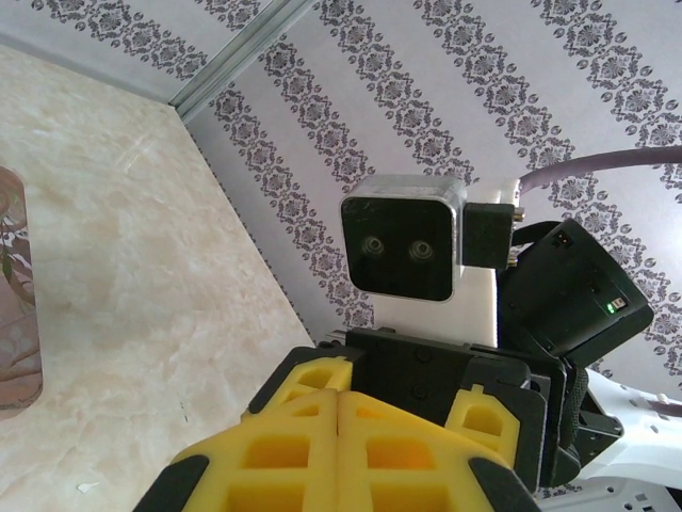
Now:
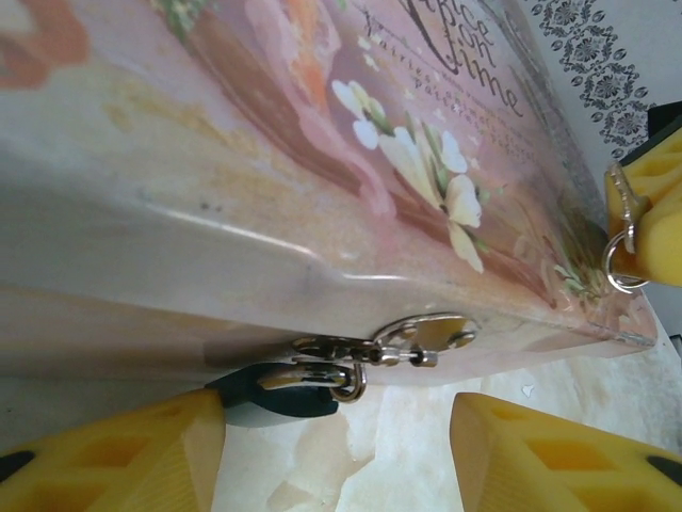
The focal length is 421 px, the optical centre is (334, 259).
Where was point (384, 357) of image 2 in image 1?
out of view
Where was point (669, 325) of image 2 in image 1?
hidden
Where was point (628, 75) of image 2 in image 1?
[319, 227]
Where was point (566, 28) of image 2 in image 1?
[277, 192]
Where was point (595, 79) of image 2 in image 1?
[300, 229]
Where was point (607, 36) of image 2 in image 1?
[303, 200]
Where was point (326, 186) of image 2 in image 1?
out of view
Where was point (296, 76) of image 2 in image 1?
out of view
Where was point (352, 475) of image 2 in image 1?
out of view
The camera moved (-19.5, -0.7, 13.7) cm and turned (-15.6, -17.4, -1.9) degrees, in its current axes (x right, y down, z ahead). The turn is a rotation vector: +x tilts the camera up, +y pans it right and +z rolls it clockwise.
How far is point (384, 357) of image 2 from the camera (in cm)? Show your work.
In image 1: out of view, so can't triangulate
Estimated depth ≈ 7.1 cm
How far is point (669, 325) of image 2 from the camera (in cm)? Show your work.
In image 1: hidden, so can't triangulate
Estimated depth ≈ 61.4 cm
